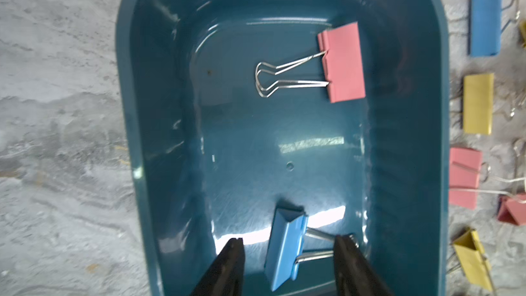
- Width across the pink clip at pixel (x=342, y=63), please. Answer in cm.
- 3 cm
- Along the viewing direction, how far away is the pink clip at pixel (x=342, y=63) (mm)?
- 154 mm
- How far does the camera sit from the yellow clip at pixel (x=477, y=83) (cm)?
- 19 cm
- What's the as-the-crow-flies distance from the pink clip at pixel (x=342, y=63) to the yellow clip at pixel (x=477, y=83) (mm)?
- 132 mm
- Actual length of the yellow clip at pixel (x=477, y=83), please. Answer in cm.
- 5 cm
